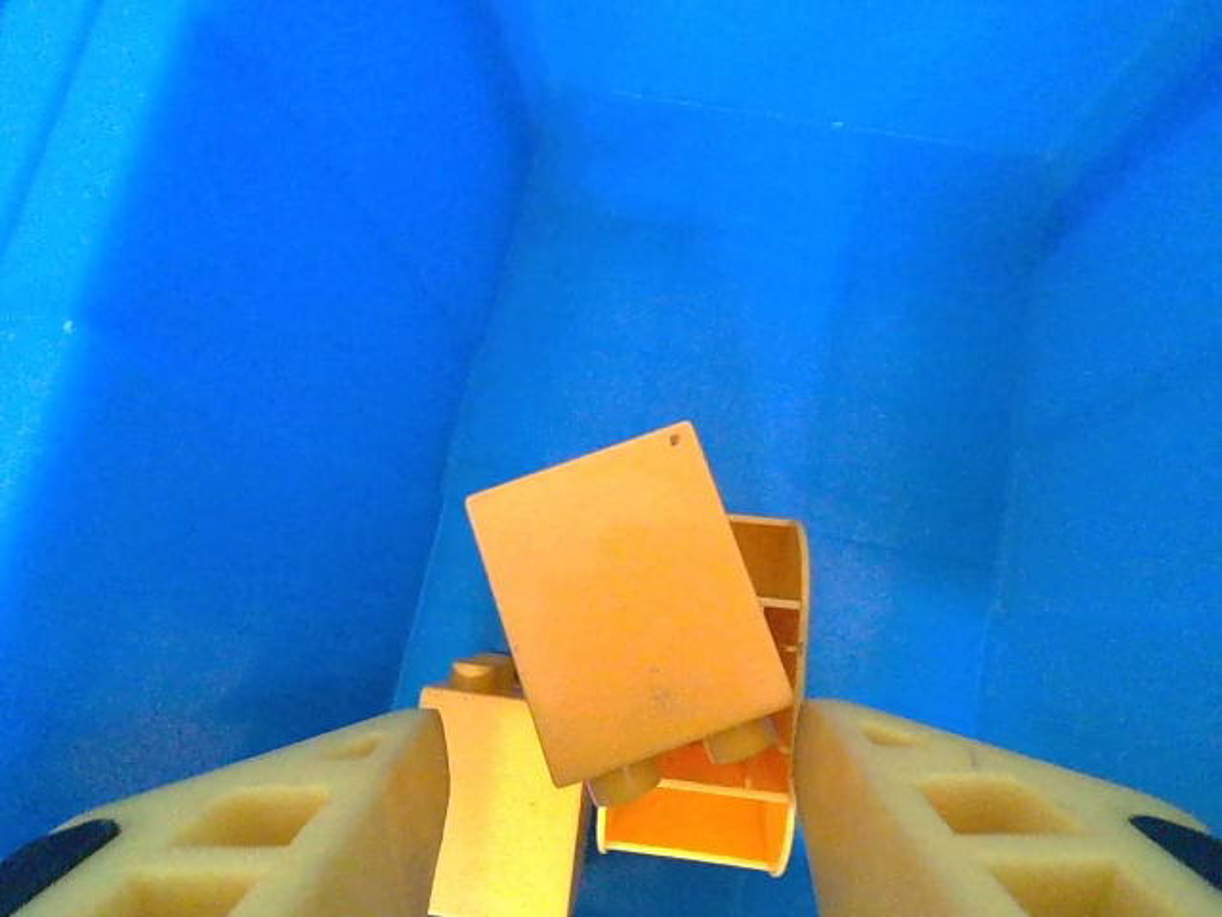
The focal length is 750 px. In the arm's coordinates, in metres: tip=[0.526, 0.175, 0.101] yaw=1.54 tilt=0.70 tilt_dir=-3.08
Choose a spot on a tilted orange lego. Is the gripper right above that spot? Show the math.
Tilted orange lego: at (621, 595)
Going straight down, the gripper lands at: (622, 741)
Error right in the image ≈ 0.000 m
Error up in the image ≈ 0.017 m
Image right, in the arm's axes = (cos(yaw), sin(yaw)) = (cos(1.54), sin(1.54)) = (0.031, 1.000)
Image up, in the arm's axes = (-sin(yaw), cos(yaw)) = (-1.000, 0.031)
Move = error right · image right + error up · image up = 0.000 · (0.031, 1.000) + 0.017 · (-1.000, 0.031) = (-0.017, 0.001) m
New position = tip + move = (0.526, 0.175) + (-0.017, 0.001) = (0.509, 0.176) m
Length of the move = √((-0.017)² + 0.001²) = 0.017 m
Lined up (within 0.02 m)? 0.017 < 0.02, so yes
